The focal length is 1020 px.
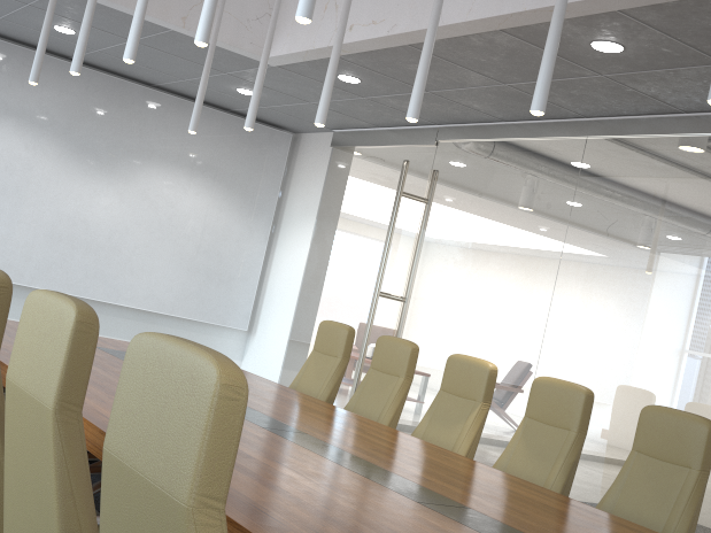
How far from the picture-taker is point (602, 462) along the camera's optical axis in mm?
7706

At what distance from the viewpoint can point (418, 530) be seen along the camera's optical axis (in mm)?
3265

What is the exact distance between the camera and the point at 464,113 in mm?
9366

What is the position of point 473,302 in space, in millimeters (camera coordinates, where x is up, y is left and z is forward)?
(-325, -1064, 9253)

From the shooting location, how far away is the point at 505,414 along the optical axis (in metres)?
8.63

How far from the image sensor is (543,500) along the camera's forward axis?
180 inches

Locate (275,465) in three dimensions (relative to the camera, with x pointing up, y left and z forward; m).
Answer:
(-0.75, 0.30, 3.82)

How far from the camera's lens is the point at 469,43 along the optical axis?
23.2 ft

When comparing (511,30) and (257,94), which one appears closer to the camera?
(511,30)

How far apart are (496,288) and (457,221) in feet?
3.07

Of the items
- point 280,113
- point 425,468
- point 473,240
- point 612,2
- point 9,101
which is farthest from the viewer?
point 280,113

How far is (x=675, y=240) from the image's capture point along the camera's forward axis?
7.58 meters

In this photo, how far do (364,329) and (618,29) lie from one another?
16.8 feet

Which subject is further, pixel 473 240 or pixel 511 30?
pixel 473 240

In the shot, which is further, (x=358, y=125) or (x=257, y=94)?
(x=358, y=125)

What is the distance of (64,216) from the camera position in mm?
10998

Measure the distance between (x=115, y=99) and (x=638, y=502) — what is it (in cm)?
791

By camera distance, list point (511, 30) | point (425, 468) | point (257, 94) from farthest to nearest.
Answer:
point (257, 94), point (511, 30), point (425, 468)

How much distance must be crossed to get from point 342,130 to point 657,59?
218 inches

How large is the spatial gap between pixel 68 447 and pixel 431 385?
287 inches

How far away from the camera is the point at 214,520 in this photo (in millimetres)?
1738

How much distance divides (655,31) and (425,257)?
429 cm

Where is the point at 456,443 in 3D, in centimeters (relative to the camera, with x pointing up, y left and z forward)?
(-108, -61, 625)
